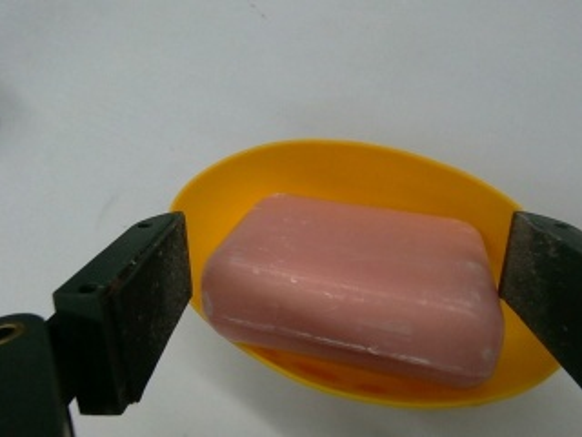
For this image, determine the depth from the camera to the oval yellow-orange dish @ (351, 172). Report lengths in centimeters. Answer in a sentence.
From the lens, the oval yellow-orange dish @ (351, 172) is about 14.1 centimeters away.
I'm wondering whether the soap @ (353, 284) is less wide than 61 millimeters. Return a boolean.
true
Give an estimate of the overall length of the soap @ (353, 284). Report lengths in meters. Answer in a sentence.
In the real world, the longest dimension of the soap @ (353, 284) is about 0.063 meters.
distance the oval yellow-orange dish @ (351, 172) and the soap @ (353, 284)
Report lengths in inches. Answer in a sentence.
distance from the oval yellow-orange dish @ (351, 172) to the soap @ (353, 284) is roughly 2.6 inches
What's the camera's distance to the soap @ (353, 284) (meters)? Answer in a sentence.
Along the camera's viewing axis, the soap @ (353, 284) is 0.083 meters out.
